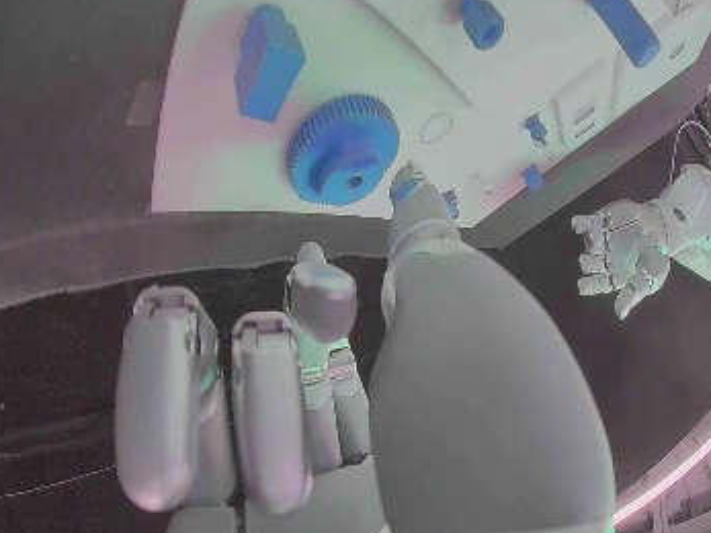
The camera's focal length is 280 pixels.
How about the gear, does it exceed 40 millimeters across?
=> yes
What depth does the camera see the gear at?
=> 124 millimeters from the camera.
